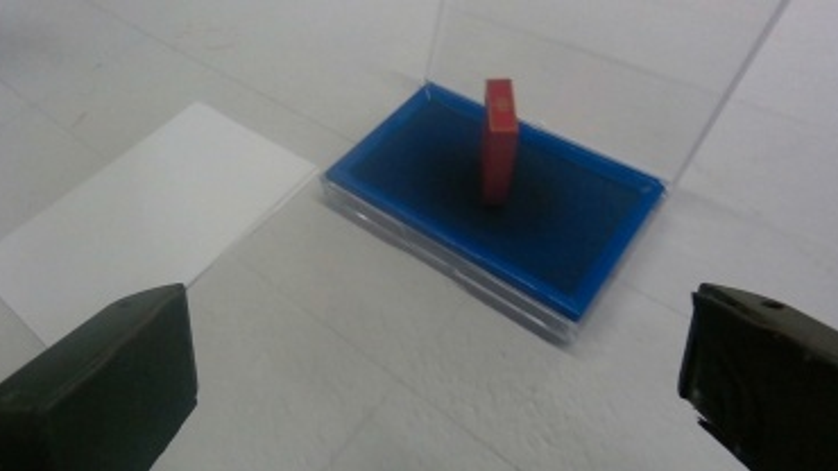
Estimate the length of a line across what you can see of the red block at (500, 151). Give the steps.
Real size ≈ 5.0 cm
Edges: (500, 80), (500, 202)
Size in the image = 202 - 80 = 122 px
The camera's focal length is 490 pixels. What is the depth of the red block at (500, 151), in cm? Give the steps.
Depth = focal length × real size / size in the image = 490 × 5.0 / 122 = 20.1 cm
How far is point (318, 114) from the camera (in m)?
0.287
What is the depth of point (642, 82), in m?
0.279
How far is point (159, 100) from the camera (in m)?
0.307
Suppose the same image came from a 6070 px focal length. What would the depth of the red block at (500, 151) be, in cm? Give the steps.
Depth = focal length × real size / size in the image = 6070 × 5.0 / 122 = 248.8 cm
